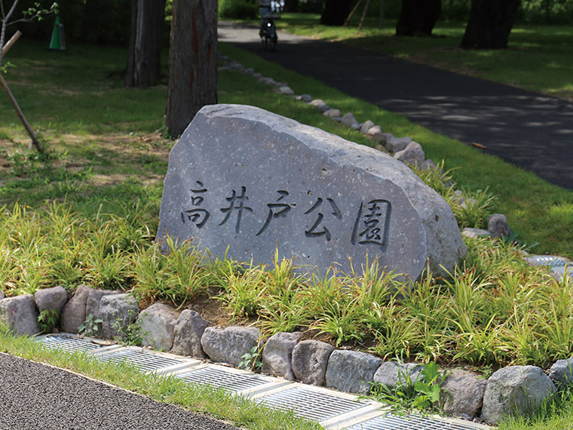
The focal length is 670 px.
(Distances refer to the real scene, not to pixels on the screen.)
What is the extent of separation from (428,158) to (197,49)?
10.6 feet

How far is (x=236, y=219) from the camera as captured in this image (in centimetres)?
497

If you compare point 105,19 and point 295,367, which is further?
point 105,19

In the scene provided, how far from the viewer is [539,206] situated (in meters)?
6.47

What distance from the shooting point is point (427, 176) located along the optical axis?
644 centimetres

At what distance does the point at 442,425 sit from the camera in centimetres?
324

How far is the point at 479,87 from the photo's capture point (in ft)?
46.1

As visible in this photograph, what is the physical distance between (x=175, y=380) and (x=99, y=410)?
0.43 metres

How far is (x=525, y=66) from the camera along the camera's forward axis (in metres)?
16.4

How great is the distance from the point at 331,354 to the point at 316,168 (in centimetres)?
147

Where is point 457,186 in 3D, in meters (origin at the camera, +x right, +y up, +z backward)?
(1.81, 0.30, -7.02)

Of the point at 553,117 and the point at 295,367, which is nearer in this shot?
the point at 295,367

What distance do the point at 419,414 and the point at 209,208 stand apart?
2.40 metres

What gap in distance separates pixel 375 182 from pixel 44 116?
23.6 ft

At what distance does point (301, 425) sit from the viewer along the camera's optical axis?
315 cm

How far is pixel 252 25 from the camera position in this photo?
33.3 meters

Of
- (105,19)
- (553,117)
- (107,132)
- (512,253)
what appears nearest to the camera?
(512,253)

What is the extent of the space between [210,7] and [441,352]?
20.2 feet

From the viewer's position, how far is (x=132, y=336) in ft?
14.4

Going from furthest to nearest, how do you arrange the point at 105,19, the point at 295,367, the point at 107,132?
the point at 105,19
the point at 107,132
the point at 295,367

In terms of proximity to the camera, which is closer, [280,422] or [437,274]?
[280,422]

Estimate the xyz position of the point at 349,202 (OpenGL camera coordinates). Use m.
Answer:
(0.43, 0.08, -4.51)

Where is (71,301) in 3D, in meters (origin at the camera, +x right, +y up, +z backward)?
(-1.47, -0.59, -4.59)
